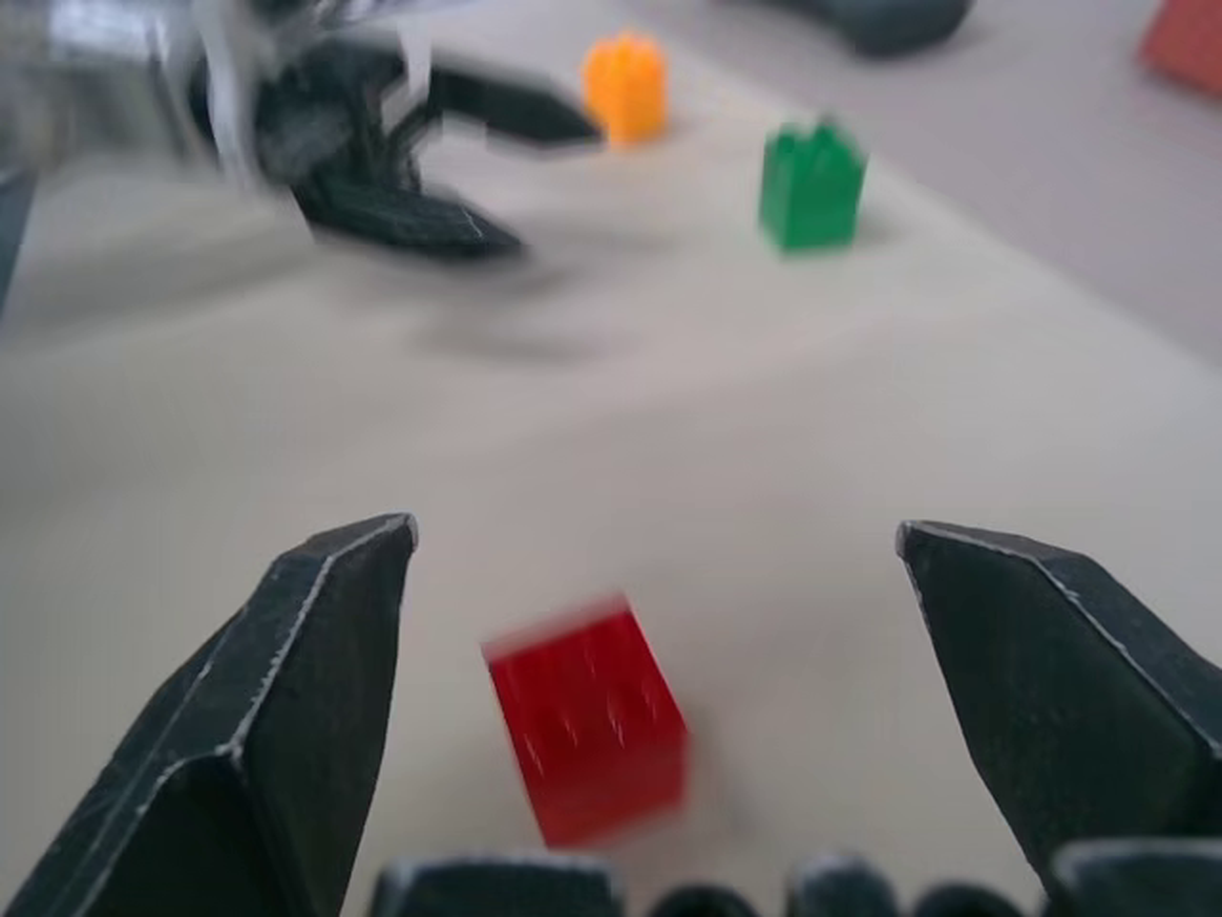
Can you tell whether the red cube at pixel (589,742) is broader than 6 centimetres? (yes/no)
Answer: no
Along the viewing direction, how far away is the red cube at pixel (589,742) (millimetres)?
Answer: around 137 millimetres
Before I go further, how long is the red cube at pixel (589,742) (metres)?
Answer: around 0.044 metres
